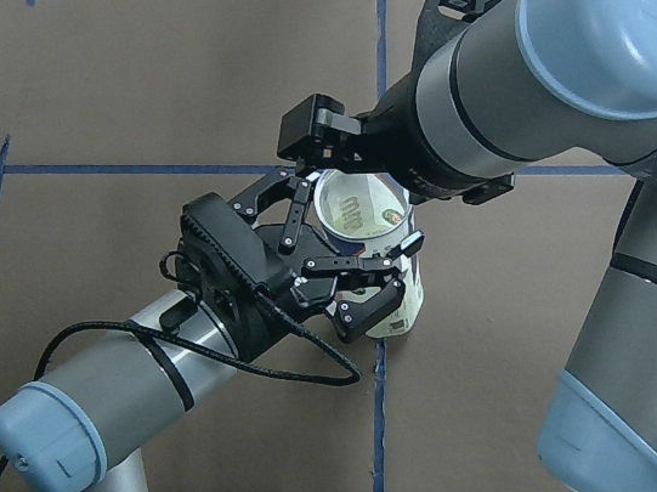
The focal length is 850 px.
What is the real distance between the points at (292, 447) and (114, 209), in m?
0.313
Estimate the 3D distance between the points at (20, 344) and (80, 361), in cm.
31.9
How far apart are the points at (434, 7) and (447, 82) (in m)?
0.071
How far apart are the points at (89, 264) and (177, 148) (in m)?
0.152
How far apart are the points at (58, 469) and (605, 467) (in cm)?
33.4
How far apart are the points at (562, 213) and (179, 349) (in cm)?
46.7
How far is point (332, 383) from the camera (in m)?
0.812
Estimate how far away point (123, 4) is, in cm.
96.7
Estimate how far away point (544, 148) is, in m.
0.396
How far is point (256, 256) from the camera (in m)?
0.533
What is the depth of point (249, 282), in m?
0.528
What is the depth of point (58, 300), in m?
0.846
